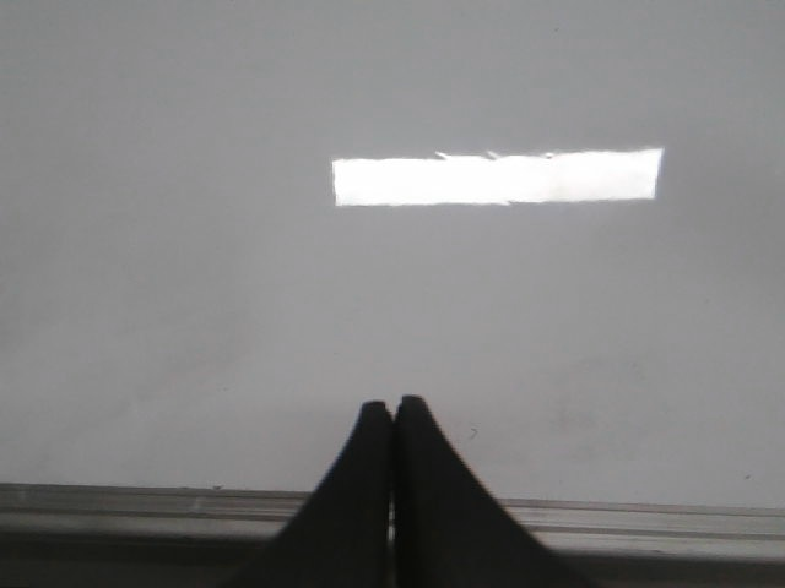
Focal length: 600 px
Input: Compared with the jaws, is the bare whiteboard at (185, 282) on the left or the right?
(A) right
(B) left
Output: B
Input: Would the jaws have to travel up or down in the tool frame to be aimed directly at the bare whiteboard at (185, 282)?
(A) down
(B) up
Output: A
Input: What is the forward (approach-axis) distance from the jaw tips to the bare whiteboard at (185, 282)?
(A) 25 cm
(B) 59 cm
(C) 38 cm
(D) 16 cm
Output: D
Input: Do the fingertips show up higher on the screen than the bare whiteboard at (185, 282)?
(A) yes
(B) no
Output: B
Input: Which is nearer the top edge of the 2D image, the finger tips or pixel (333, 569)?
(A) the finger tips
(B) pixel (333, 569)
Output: A
